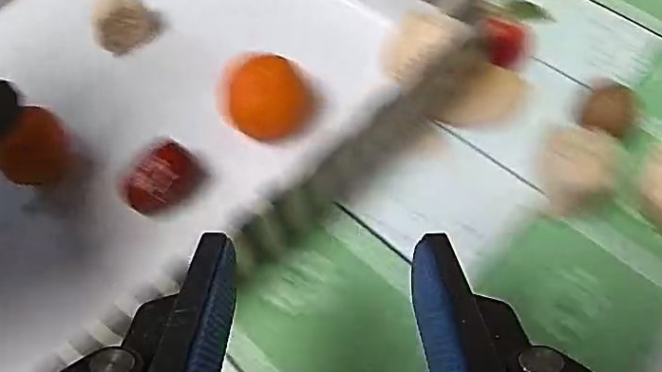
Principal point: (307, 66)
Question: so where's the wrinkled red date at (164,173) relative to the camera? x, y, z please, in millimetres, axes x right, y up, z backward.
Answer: (-50, -23, -190)

